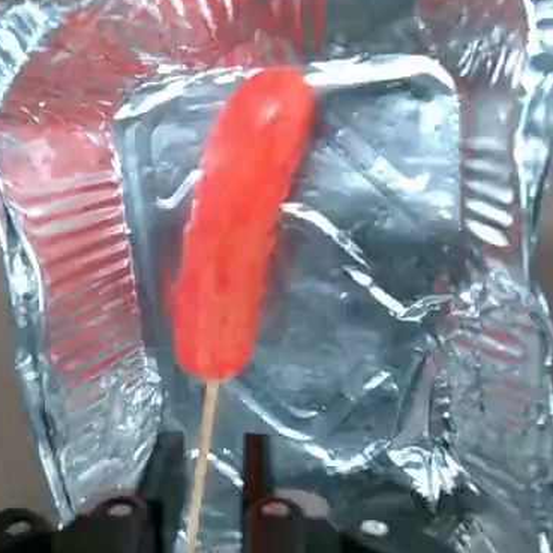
Euclidean distance to the foil pan at (498, 433) from fingertips - 8.1 cm.
